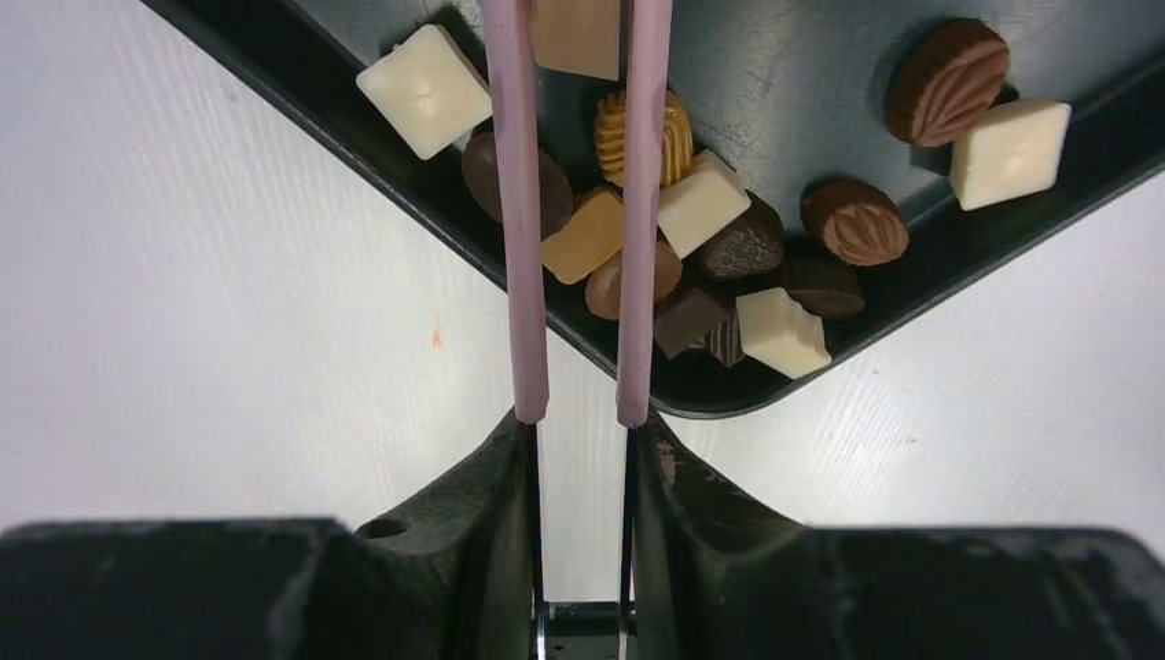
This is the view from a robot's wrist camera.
If this photo is mirrored horizontally, which side of the white square near column 422, row 85 will the cream-white chocolate near column 782, row 333 be on, left or right?
1) right 2) left
Answer:
2)
If this photo were flipped left-to-right, on which side would the cream-white chocolate near column 782, row 333 appear, right or left?
1) left 2) right
Answer:
1)
